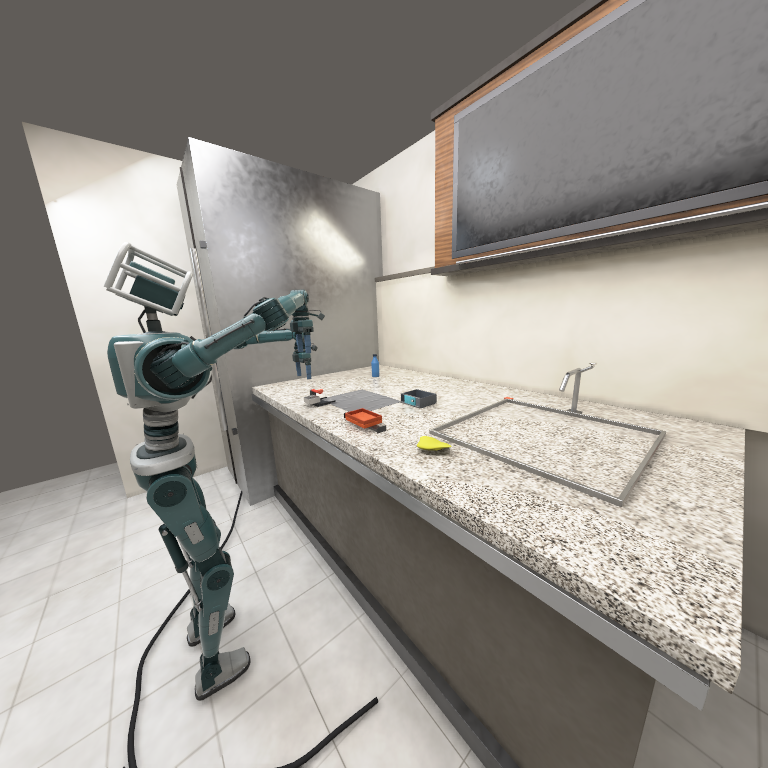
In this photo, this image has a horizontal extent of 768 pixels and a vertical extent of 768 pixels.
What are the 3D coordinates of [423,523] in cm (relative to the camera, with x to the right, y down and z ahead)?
(13.7, 48.5, 100.4)

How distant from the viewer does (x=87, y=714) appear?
1081 millimetres

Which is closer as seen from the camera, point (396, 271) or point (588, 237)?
point (588, 237)

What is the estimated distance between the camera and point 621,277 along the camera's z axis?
132.5 centimetres

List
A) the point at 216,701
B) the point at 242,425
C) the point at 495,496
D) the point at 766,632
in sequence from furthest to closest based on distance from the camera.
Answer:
the point at 242,425
the point at 766,632
the point at 216,701
the point at 495,496

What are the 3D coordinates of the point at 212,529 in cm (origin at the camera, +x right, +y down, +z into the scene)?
(-61.0, 51.8, 102.7)

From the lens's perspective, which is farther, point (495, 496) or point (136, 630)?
point (136, 630)

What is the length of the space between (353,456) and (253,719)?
3.304ft

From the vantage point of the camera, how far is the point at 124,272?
959mm

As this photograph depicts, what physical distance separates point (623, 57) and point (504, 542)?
178.1 centimetres

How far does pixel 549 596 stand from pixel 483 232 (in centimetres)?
168.9

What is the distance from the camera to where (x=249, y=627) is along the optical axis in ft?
4.48

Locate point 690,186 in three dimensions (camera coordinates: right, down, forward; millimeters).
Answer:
(1092, -704, 1029)

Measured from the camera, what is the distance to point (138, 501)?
2359mm

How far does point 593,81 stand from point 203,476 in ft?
11.91

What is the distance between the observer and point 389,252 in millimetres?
2578

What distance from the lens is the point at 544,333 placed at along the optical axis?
1622 mm

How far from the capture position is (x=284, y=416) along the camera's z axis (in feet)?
5.37

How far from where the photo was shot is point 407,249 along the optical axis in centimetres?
240.8

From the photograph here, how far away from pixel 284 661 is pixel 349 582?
0.39m

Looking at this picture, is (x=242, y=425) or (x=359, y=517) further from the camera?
(x=242, y=425)

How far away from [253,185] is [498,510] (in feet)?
7.63

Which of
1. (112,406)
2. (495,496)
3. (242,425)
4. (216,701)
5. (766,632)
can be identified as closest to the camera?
(495,496)
